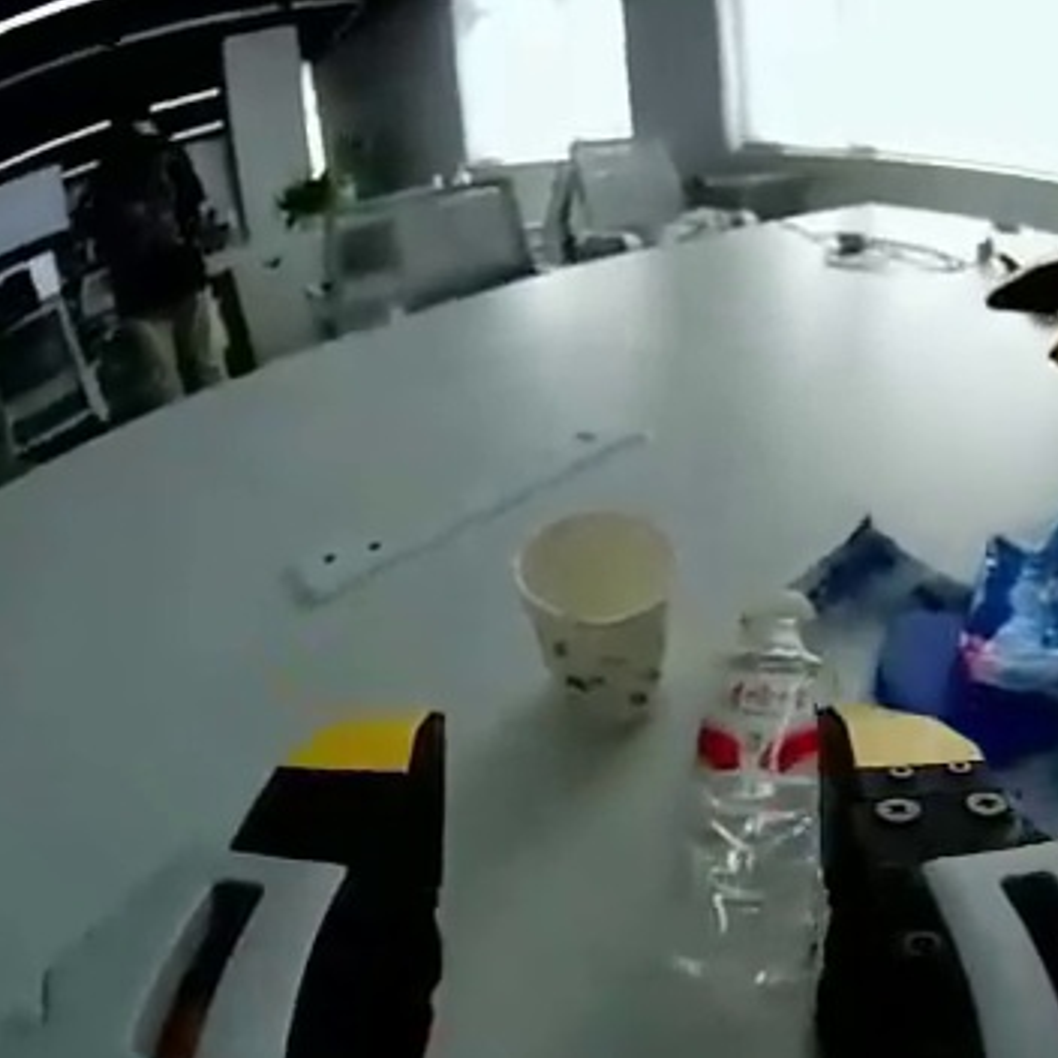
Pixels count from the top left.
(1) Could you tell me how long the white paper cup is in the real world in cm? Roughly is fine.
Solution: 9
(2) What does the white paper cup measure across in cm? Roughly is fine.
Solution: 5
(3) Which is nearer to the camera, would you say: the bottle or the white paper cup?
Solution: bottle
